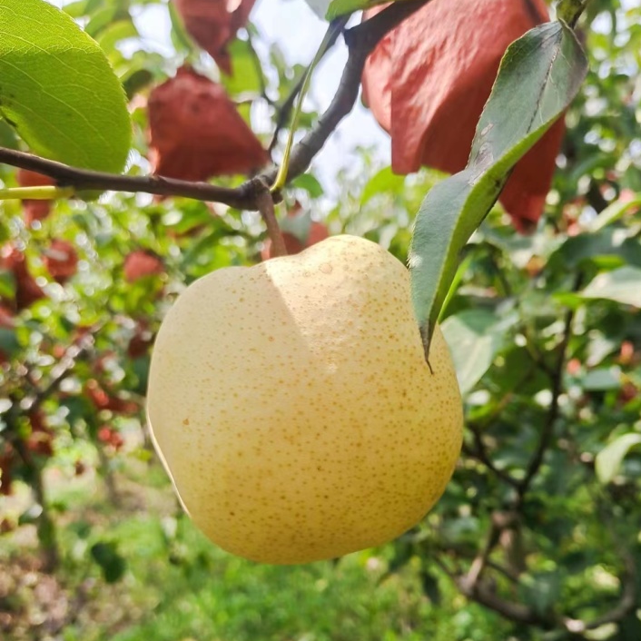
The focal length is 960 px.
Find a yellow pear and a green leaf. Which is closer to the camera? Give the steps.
Yellow pear: at (304, 404), depth ≈ 30.8 cm
Green leaf: at (491, 157), depth ≈ 23.5 cm
Depths: 23.5 < 30.8
Closer: green leaf
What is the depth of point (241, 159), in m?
0.412
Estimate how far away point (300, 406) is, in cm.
30.7
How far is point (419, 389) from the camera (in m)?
0.320
